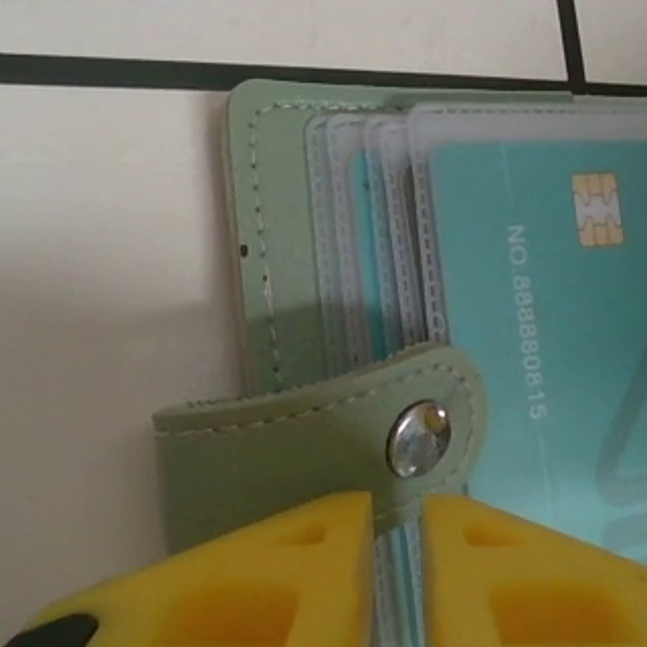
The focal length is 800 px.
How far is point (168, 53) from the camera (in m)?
0.11
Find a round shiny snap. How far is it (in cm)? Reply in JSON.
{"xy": [423, 431], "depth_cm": 9.6}
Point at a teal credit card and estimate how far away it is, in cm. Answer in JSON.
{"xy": [585, 249], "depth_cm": 12.0}
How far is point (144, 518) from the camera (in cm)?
9.8
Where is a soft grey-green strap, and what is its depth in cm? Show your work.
Location: (239, 461)
Endpoints: (163, 497), (486, 416)
Size in pixels = sqrt((486 - 163)^2 + (497 - 416)^2) = 333 px
Actual size: about 4.0 cm
Depth = focal length * actual size / size in pixels = 800 * 4.0 / 333 = 9.6 cm
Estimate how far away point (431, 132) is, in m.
0.11
